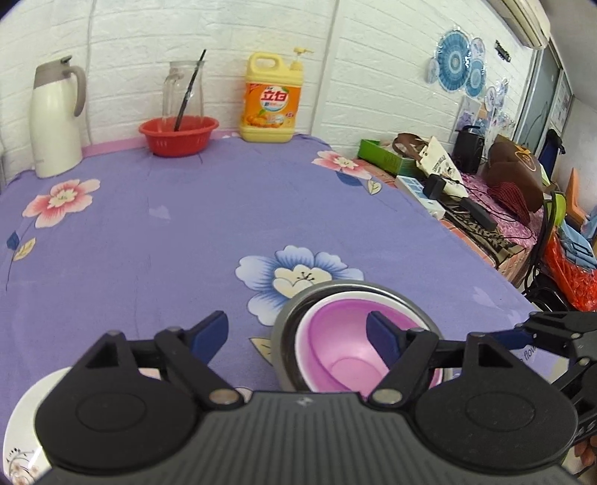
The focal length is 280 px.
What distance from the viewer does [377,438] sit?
1.80 inches

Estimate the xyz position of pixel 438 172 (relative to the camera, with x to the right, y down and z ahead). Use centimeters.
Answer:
(46.4, -27.0, 89.0)

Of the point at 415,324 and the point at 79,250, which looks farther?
the point at 79,250

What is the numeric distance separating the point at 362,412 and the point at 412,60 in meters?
1.131

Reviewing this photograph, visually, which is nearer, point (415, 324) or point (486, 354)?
point (486, 354)

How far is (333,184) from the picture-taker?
512mm

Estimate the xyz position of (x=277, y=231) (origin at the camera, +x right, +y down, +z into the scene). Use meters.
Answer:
(-0.040, -0.021, 0.361)

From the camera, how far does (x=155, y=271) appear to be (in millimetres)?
265

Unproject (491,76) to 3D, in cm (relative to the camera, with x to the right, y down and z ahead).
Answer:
(101.6, -95.0, 106.9)

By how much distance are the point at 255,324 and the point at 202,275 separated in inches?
3.23

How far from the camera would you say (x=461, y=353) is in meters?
0.086

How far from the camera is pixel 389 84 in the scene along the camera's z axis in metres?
0.848

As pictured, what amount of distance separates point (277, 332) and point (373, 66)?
92.2cm

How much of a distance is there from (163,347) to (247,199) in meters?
0.356

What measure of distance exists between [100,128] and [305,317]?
0.688 metres

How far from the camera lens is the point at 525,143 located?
5.447ft

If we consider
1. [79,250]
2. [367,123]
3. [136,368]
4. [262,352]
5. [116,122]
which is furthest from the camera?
[367,123]

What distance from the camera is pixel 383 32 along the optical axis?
2.284ft

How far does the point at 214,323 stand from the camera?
0.386 feet

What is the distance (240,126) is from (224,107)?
8.6cm

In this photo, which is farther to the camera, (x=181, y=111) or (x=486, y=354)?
(x=181, y=111)

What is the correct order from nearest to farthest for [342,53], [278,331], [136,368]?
[136,368] → [278,331] → [342,53]

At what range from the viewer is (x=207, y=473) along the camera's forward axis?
0.115ft
